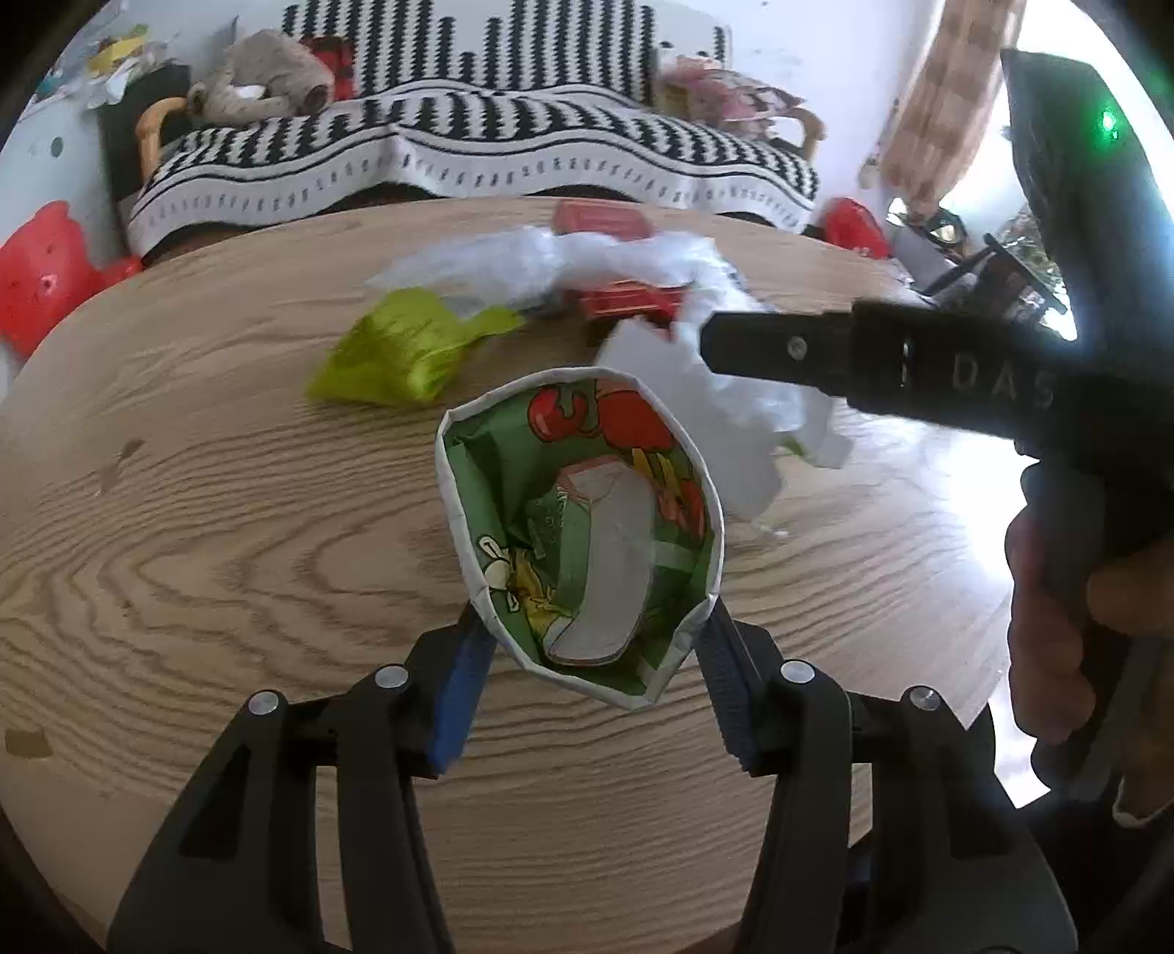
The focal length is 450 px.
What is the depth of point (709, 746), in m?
0.133
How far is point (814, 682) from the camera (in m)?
0.070
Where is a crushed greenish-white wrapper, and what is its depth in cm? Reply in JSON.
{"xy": [580, 501], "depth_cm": 12.1}
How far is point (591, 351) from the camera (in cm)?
24.8
